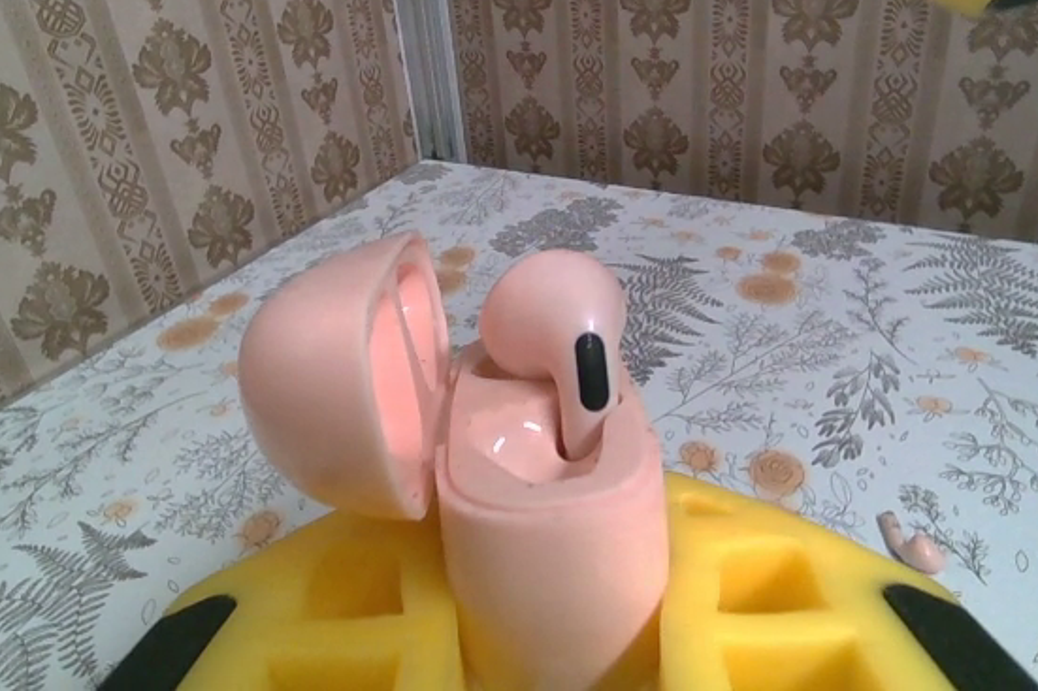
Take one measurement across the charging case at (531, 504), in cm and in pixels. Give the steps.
Actual size ~ 4.4 cm
Edges: (309, 271), (652, 631)
Apparent size = sqrt((652 - 309)**2 + (631 - 271)**2) = 497 px
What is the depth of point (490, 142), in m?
0.836
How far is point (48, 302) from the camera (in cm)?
50.8
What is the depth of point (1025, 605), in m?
0.291
